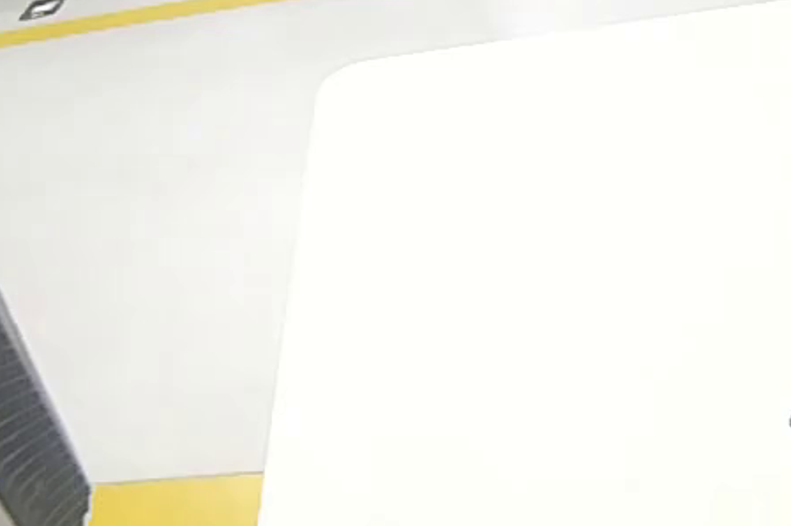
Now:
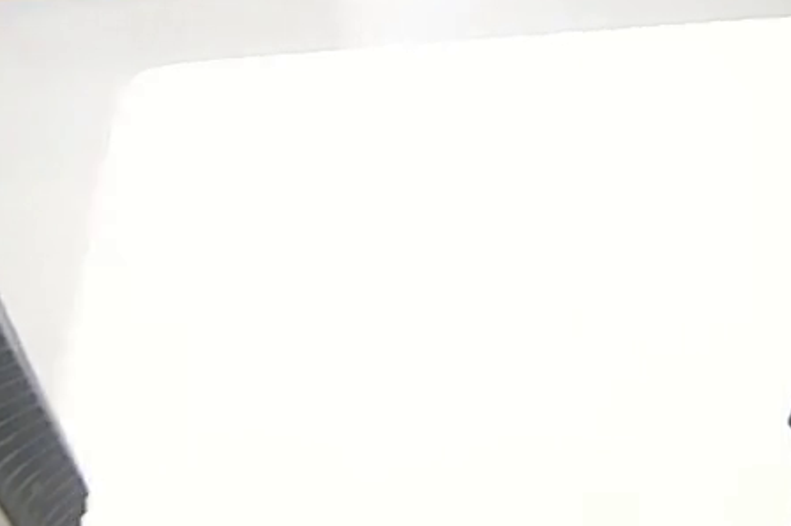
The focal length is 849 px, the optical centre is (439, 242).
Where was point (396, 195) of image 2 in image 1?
[579, 178]
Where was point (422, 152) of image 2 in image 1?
[603, 134]
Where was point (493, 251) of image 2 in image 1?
[684, 231]
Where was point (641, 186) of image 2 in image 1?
out of view
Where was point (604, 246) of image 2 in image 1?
out of view
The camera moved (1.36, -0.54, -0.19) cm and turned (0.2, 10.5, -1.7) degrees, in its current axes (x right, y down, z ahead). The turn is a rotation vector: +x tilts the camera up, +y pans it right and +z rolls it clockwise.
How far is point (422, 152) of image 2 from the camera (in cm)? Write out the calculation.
Match in image 1: (603, 134)
Lens distortion: small
With the camera's turn undone = (603, 134) rotated by (-0.2, -10.5, 1.7) degrees = (448, 142)
Disparity in x = 448 - 422 = 26 px
Pixels from centre = 448 - 439 = 9 px
Depth = (focal length * move right - pixels from centre * move ahead) / disparity = (849 * 1.36 - 9 * (-0.19)) / 26 = (1154.64 - (-1.71)) / 26 = 1156.35 / 26 = 44.5 cm
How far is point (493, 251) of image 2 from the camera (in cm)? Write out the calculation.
Match in image 1: (684, 231)
Lens distortion: small
With the camera's turn undone = (684, 231) rotated by (-0.2, -10.5, 1.7) degrees = (522, 239)
Disparity in x = 522 - 493 = 29 px
Pixels from centre = 522 - 439 = 83 px
Depth = (focal length * move right - pixels from centre * move ahead) / disparity = (849 * 1.36 - 83 * (-0.19)) / 29 = (1154.64 - (-15.77)) / 29 = 1170.41 / 29 = 40.4 cm
